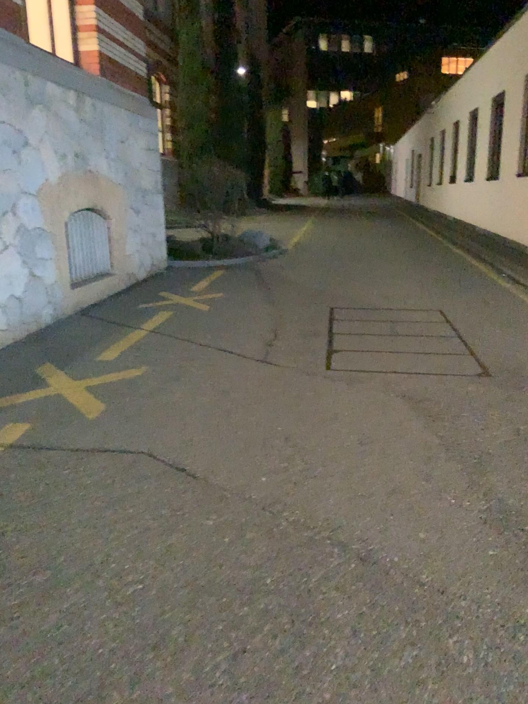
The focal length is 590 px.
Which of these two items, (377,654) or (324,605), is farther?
(324,605)

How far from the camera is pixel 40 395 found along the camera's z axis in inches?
151

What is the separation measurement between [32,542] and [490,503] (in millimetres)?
1940

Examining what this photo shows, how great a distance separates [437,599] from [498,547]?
0.44 meters

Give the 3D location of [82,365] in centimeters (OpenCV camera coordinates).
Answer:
(-136, 10, 440)

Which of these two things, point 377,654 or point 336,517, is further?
point 336,517

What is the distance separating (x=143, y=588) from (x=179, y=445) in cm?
113

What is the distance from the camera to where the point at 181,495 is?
267cm

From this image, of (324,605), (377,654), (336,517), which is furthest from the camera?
(336,517)

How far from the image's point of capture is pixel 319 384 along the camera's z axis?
13.2 feet

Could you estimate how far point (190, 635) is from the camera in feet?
6.08

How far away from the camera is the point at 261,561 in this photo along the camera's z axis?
2.22 meters

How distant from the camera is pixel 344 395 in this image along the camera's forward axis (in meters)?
3.84

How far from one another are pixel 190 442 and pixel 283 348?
1.80m

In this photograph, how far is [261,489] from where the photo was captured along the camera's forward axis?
272 centimetres

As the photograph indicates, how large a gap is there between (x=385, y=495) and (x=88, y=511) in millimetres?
1321

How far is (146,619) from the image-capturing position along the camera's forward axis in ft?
6.30

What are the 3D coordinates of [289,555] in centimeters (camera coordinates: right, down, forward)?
(10, 78, 225)

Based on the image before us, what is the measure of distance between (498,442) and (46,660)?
8.03 ft

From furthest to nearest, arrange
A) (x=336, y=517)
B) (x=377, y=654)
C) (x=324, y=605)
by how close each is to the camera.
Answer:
(x=336, y=517) > (x=324, y=605) > (x=377, y=654)

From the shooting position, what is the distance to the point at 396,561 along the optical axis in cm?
222

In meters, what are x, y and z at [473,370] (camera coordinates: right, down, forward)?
(1.55, 0.14, 4.33)
